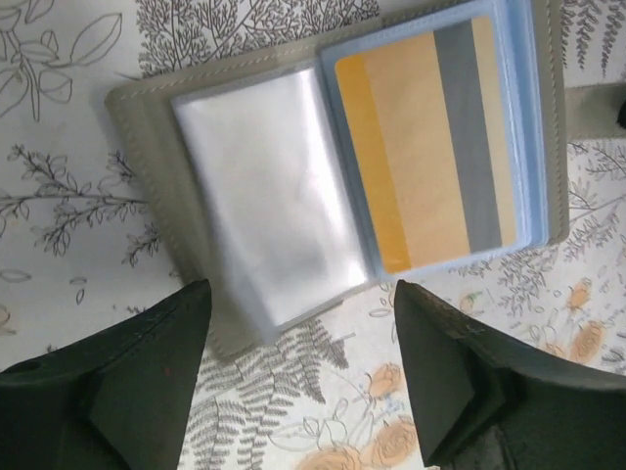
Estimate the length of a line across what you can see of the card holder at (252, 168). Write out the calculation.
Physical size ≈ 15.4 cm
Edge pixels: (158, 226), (561, 86)
Apparent size = √((561 − 158)² + (226 − 86)²) = 427 px
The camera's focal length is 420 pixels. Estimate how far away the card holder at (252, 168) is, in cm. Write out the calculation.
Depth = focal length × physical size ÷ apparent size = 420 × 15.4 ÷ 427 = 15.1 cm
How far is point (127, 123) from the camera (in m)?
0.135
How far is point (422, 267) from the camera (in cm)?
17.3
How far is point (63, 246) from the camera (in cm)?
13.6
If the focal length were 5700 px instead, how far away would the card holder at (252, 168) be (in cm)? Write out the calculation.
Depth = focal length × physical size ÷ apparent size = 5700 × 15.4 ÷ 427 = 205.6 cm
